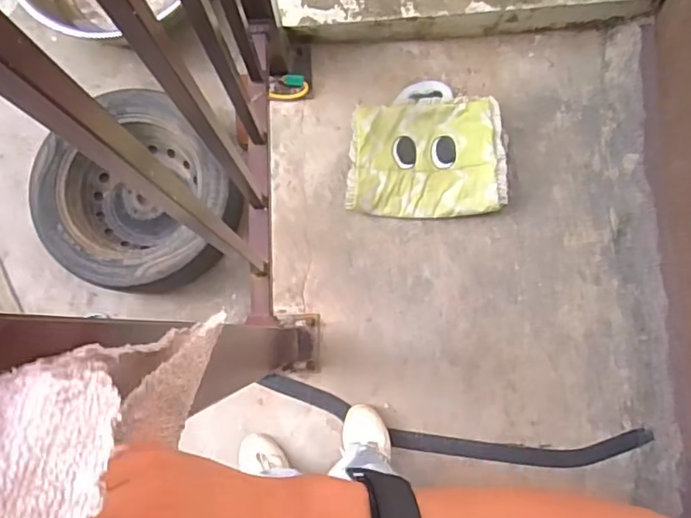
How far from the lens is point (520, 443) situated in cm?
133.5

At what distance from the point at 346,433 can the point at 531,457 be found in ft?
1.424

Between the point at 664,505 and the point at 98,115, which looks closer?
the point at 98,115

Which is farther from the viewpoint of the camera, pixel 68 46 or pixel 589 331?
pixel 68 46

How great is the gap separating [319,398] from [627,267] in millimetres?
812

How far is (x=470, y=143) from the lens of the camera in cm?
139.2

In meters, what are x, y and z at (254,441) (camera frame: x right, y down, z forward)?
(-0.208, 0.418, 1.314)

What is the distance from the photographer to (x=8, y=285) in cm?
187.2

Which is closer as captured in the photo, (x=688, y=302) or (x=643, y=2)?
(x=688, y=302)

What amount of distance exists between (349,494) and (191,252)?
1509mm

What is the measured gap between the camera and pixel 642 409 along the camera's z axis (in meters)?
1.352

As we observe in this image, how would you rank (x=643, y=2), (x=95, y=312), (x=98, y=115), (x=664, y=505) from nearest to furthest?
(x=98, y=115), (x=664, y=505), (x=643, y=2), (x=95, y=312)

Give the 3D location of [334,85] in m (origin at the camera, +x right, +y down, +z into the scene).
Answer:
(-0.028, -0.454, 1.503)

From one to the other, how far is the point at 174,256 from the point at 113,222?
33.6cm

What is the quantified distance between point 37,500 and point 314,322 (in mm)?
1249

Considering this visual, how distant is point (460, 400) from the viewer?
1362mm

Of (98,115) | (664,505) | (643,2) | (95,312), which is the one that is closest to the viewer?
(98,115)

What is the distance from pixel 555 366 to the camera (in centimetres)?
138.9

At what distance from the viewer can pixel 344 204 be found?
1441 mm

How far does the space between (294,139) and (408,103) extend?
0.301 meters

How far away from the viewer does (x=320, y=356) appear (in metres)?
1.381

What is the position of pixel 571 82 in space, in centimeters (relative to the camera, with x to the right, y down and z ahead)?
(58.5, -45.7, 148.7)

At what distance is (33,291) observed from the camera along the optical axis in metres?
1.869
